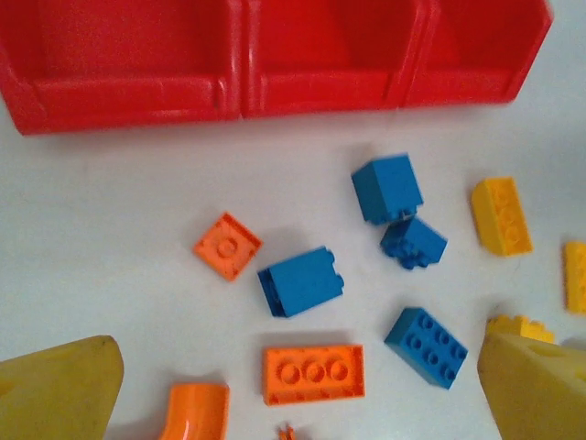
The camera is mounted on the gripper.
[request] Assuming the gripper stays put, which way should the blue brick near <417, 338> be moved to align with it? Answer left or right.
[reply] left
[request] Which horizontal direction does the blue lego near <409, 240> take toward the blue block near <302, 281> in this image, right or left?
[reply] left
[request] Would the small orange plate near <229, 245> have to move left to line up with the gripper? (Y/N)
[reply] N
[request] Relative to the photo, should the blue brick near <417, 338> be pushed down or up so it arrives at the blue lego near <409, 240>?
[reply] up
